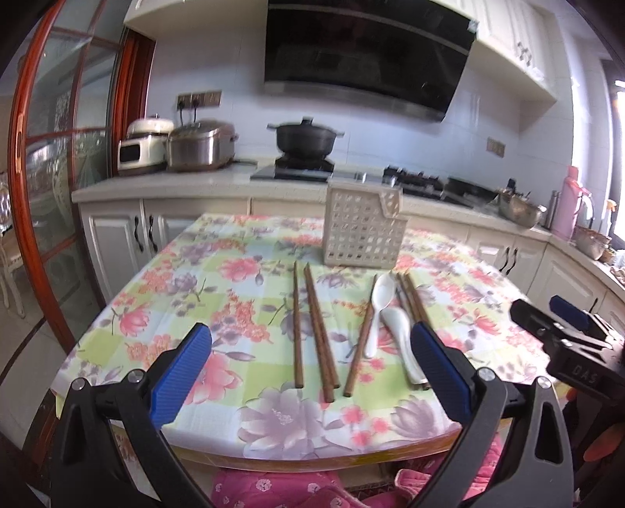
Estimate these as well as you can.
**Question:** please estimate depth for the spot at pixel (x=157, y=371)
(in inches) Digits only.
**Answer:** 2.7

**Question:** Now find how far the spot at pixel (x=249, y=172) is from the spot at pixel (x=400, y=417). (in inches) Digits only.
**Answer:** 33.2

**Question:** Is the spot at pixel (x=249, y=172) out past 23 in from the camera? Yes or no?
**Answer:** Yes.

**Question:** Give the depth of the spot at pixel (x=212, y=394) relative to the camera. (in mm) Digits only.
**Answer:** 191

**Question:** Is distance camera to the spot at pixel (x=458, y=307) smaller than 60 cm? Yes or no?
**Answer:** Yes.

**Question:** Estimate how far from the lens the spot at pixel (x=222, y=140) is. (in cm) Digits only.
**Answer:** 82.9

